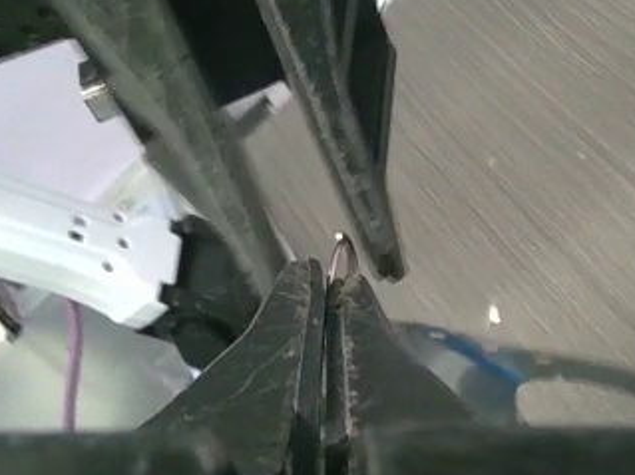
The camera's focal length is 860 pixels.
### For this image, determine the depth of the point at (518, 144). In millimeters, please. Just the number.
628

### Report the depth value at the point at (40, 140). In millimeters, please. Just the number.
840

### Distance from camera: which is greater, the point at (0, 322) or the point at (325, 102)?
point at (0, 322)

### the camera and the point at (160, 386) more than 1000 mm apart?
No

### the depth at the point at (383, 247) in millimeters? Just the number.
167

